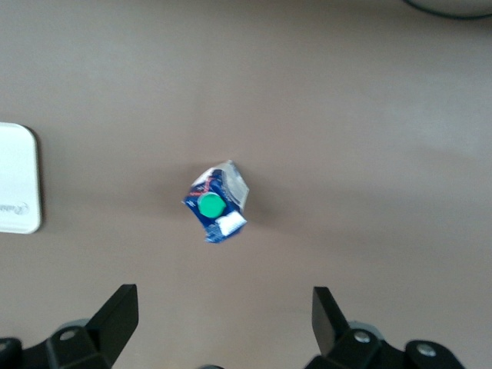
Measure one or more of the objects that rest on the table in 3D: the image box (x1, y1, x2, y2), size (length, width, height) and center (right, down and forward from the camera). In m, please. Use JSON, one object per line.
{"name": "blue drink carton", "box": [182, 161, 249, 243], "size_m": [0.090, 0.071, 0.186], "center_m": [-0.041, 0.014, 0.500]}

